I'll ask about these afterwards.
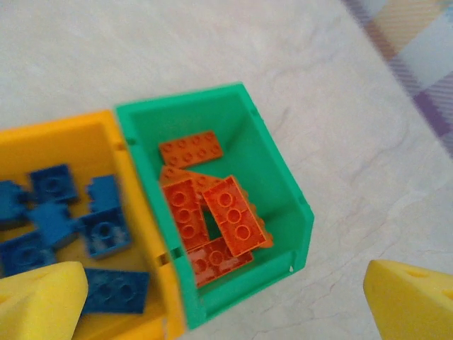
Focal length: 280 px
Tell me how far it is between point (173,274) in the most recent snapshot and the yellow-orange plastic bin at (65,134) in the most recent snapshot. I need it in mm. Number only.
129

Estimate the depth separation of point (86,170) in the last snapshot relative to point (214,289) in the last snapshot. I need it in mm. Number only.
42

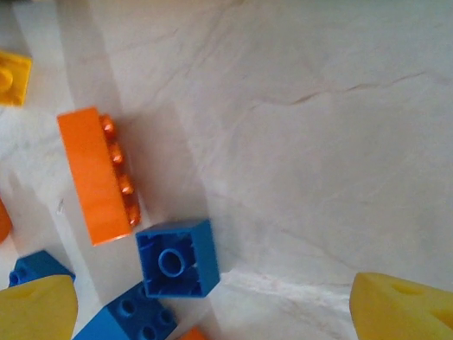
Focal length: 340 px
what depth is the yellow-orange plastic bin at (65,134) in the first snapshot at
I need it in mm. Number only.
203

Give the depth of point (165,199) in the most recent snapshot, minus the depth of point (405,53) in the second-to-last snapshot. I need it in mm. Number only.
-335

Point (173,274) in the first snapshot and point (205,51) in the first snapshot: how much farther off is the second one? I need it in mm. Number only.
186

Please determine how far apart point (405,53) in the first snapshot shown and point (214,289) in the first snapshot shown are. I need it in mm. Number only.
555

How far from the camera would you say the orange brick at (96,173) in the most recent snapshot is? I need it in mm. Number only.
156

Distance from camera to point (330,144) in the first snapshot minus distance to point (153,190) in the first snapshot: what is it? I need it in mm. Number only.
169

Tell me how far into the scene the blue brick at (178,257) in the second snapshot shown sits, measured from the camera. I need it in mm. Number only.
163

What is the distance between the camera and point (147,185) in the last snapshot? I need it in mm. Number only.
182

